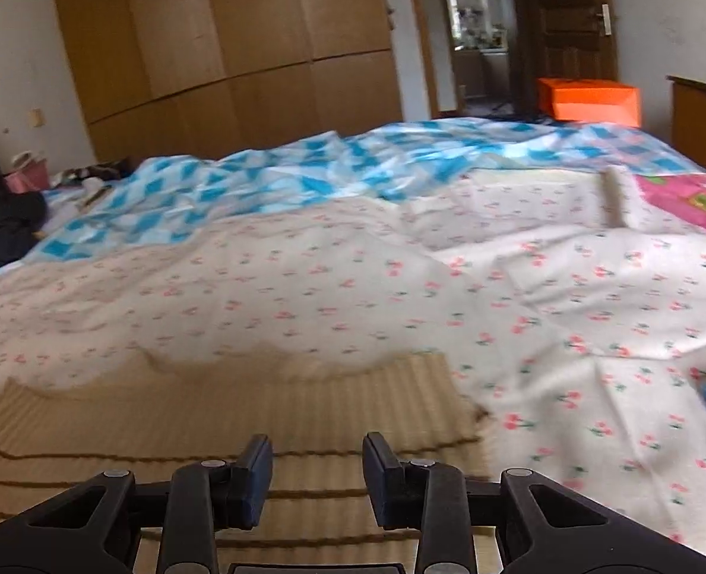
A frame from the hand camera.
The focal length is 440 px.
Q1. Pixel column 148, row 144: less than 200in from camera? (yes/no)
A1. yes

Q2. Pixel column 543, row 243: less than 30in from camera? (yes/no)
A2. yes

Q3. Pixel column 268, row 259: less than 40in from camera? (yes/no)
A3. yes

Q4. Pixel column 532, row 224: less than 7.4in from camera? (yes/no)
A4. no

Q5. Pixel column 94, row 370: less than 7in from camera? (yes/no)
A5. no

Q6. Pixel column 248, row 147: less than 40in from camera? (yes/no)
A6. no

